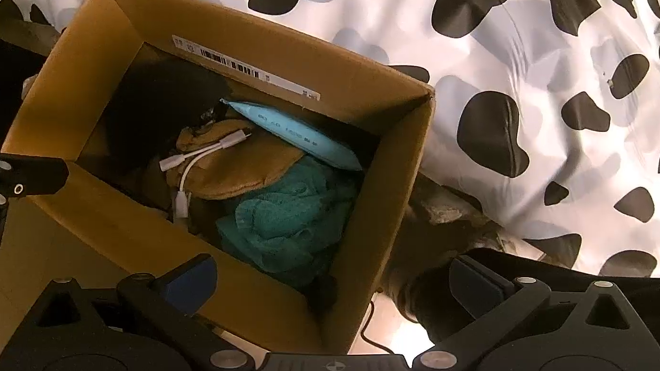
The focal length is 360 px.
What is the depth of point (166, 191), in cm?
29.7
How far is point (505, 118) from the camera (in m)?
0.241
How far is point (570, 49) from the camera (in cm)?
22.0
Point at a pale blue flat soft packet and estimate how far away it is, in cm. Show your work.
Pixel: (292, 131)
Opposite edges: (240, 102), (362, 169)
Apparent size = sqrt((362 - 240)**2 + (169 - 102)**2) = 139 px
Actual size ~ 10.6 cm
Distance from the camera = focal length * actual size / apparent size = 360 * 10.6 / 139 = 27.5 cm
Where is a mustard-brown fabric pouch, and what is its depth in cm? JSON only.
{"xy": [244, 165], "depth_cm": 26.2}
